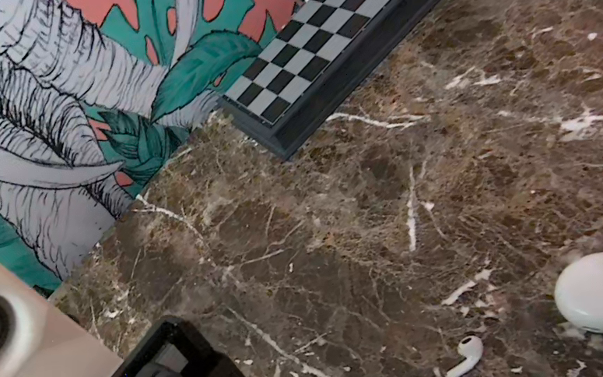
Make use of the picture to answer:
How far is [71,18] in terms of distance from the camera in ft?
2.059

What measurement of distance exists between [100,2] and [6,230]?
300 mm

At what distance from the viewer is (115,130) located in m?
0.706

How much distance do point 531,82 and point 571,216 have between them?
133 mm

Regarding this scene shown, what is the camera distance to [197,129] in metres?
0.724

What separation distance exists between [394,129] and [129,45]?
349mm

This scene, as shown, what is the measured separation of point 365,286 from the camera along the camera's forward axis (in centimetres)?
47.3

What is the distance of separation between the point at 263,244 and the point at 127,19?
0.335m

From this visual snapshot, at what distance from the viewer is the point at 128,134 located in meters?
0.721

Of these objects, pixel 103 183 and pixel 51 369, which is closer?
pixel 51 369

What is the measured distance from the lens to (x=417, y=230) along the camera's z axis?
1.594 ft

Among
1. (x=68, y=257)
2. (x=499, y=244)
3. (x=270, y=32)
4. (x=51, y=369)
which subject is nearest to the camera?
(x=51, y=369)

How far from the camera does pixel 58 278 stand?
720 millimetres

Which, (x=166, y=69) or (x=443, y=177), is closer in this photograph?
(x=443, y=177)

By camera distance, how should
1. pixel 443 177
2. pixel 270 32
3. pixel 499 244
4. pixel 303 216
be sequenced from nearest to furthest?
pixel 499 244 < pixel 443 177 < pixel 303 216 < pixel 270 32

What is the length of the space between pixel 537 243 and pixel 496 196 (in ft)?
0.169

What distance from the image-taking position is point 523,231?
44.8cm

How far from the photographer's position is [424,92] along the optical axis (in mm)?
579

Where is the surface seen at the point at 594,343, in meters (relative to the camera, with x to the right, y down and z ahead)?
(0.177, 0.096, 0.381)

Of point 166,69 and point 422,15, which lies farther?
point 166,69

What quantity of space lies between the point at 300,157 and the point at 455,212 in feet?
0.591

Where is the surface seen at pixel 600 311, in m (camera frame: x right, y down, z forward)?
(0.175, 0.075, 0.375)

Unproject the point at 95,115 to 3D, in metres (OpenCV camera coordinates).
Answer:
(-0.274, -0.093, 0.682)
